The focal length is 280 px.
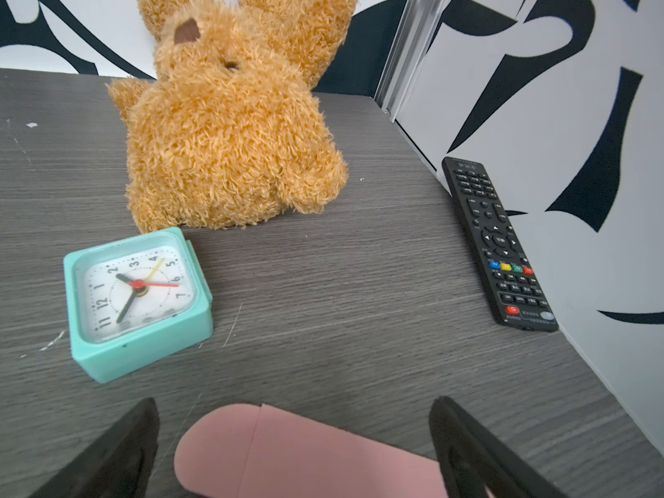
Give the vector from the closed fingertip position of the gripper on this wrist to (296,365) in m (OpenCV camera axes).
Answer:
(-0.008, 0.011, 0.065)

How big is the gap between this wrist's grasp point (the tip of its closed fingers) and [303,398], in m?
0.061

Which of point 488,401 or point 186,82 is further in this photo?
point 488,401

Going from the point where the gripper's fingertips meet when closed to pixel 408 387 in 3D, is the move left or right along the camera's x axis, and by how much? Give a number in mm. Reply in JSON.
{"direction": "right", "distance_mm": 57}

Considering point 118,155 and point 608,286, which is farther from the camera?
point 608,286

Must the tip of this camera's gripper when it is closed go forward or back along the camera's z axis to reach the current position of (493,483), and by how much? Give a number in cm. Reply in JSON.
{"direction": "back", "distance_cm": 2.2}

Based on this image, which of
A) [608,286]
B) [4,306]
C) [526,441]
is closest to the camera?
[4,306]

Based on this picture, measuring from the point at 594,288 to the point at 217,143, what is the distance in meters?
0.326

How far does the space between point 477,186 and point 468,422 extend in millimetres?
256

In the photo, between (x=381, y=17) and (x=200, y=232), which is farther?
(x=381, y=17)

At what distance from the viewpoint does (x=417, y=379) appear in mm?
175

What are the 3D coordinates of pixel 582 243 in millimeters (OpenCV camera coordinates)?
(219, -4, 278)

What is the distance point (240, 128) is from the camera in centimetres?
14.5

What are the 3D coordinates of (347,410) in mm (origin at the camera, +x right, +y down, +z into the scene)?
(7, 82, 152)

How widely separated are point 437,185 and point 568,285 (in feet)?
0.478

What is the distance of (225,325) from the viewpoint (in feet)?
0.523

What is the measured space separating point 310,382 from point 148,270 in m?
0.105

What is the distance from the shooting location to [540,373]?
8.00 inches

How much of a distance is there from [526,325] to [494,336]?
0.026 meters

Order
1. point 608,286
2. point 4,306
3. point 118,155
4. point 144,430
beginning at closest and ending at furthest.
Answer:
point 144,430 → point 4,306 → point 118,155 → point 608,286

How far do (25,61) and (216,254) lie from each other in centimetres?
36.7

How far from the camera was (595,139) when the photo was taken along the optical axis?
10.46 inches

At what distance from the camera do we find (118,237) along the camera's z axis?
176 mm

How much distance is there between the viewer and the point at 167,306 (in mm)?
129

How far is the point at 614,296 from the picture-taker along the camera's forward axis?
0.262m

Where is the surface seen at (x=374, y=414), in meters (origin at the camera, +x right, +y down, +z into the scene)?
(0.022, 0.084, 0.155)

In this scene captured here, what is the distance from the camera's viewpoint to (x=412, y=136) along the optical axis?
18.48 inches
